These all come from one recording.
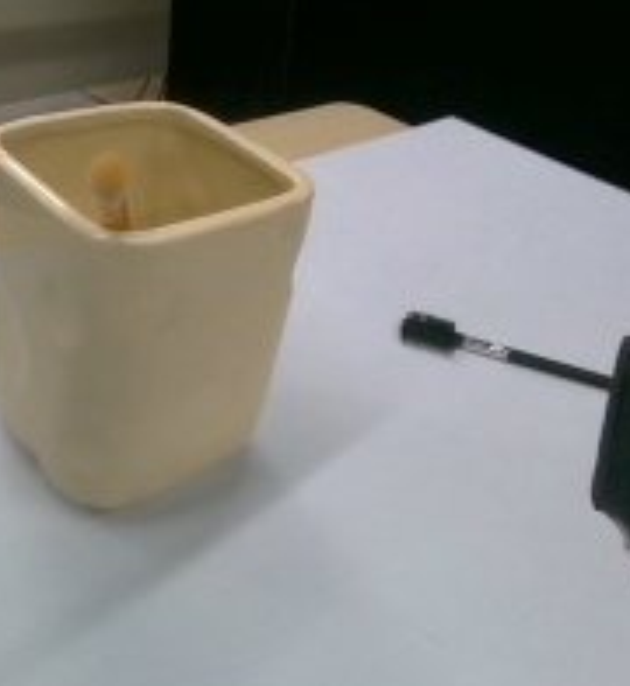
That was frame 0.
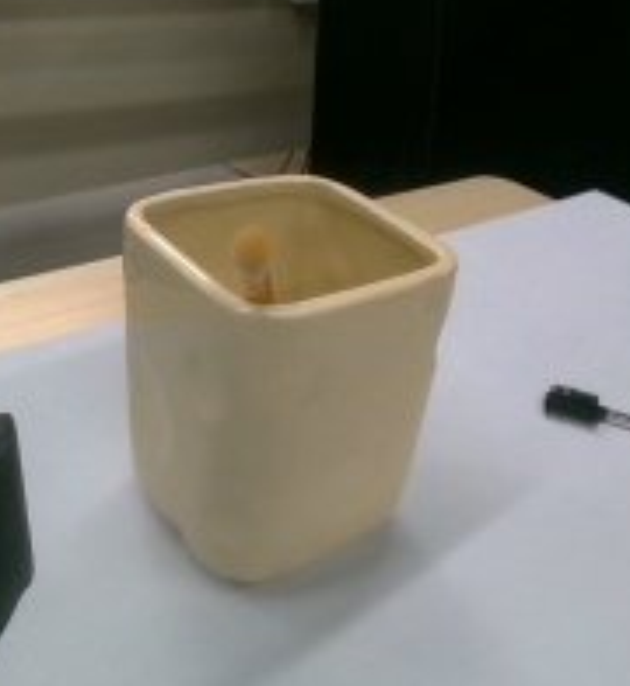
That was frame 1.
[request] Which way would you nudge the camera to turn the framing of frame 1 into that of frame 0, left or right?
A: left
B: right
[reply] B
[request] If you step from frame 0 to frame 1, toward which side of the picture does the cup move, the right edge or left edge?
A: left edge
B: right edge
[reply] B
